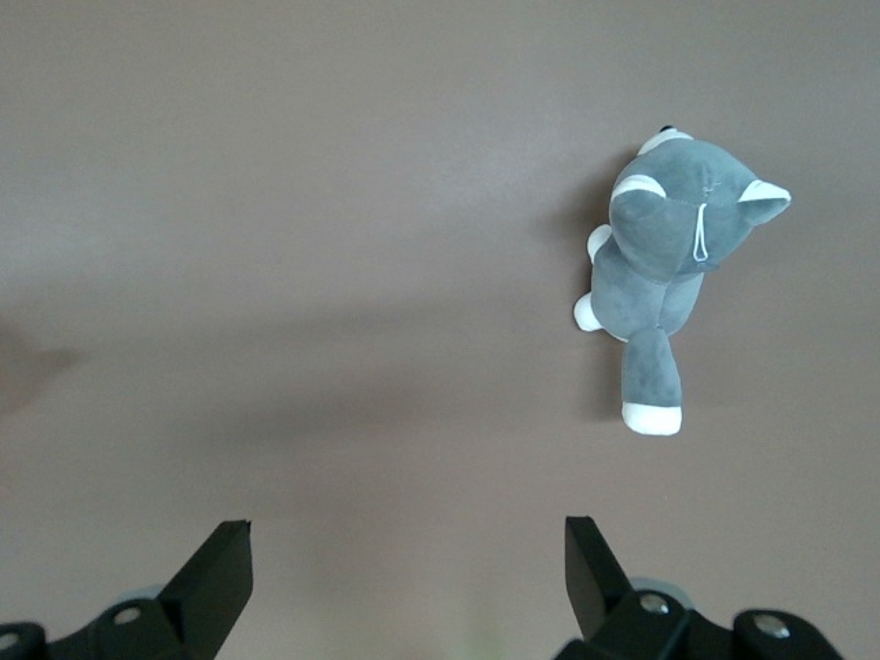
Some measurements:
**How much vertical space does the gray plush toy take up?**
It stands 15.4 cm high.

